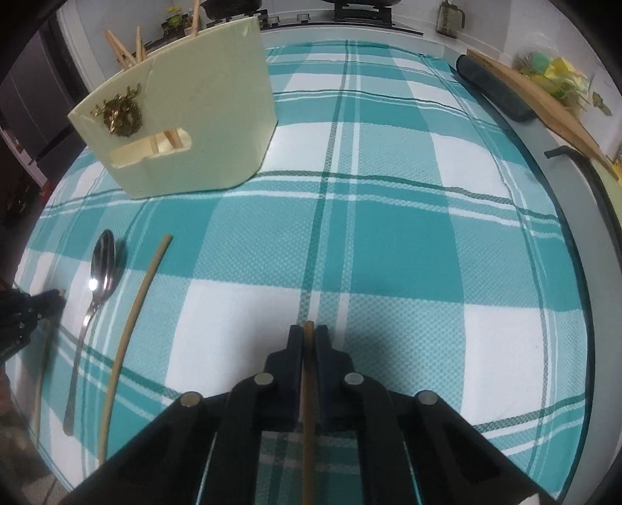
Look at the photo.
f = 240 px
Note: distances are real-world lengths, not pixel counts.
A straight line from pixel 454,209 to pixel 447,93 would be 26.9 centimeters long.
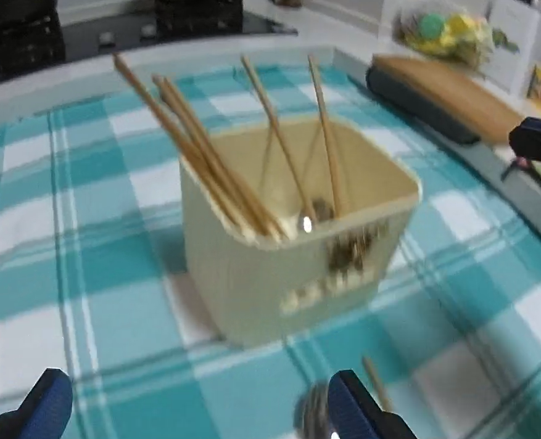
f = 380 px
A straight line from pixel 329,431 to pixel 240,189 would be 18.6 centimeters long.
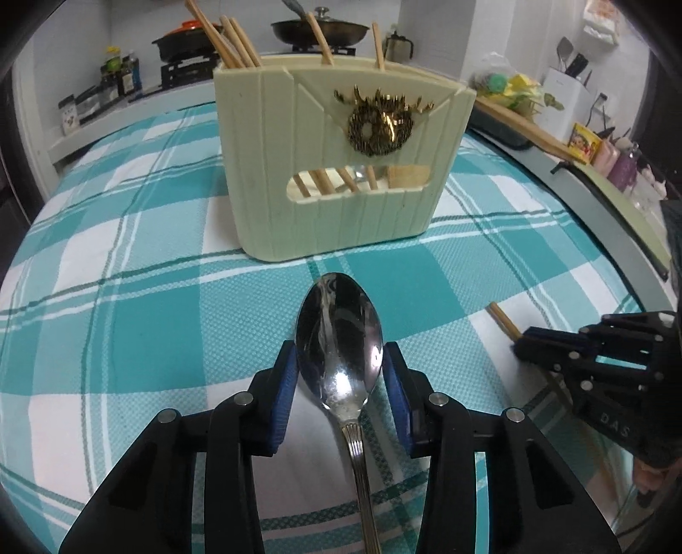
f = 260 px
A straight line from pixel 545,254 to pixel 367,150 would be 23.1 centimeters long.
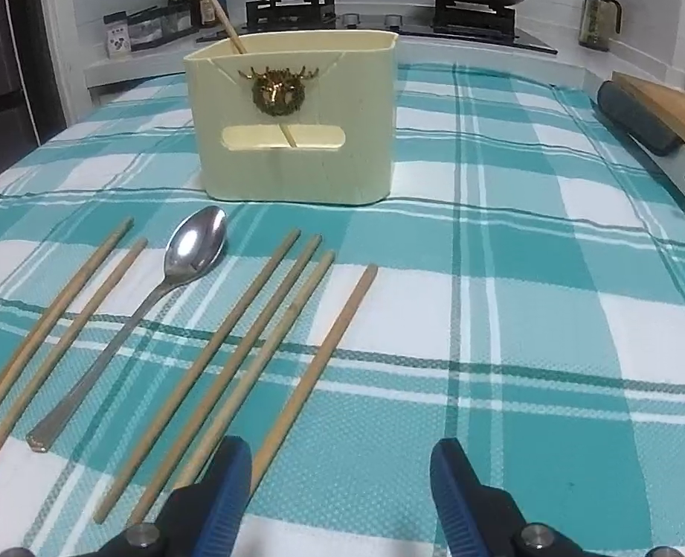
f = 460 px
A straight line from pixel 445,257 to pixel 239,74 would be 19.7 centimeters long.
